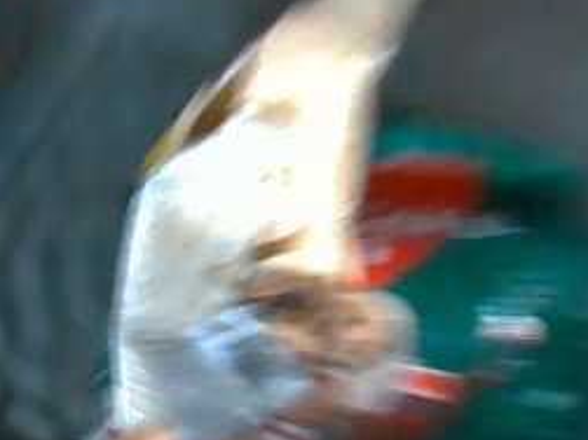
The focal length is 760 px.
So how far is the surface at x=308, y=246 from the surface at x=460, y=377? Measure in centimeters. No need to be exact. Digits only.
10
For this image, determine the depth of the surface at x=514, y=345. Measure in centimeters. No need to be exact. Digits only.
34
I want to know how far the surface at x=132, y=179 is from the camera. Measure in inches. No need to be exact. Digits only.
16
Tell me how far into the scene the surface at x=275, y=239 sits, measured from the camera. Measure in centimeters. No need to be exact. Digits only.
29
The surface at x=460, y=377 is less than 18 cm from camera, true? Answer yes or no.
no
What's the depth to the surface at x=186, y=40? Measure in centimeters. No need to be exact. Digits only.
44
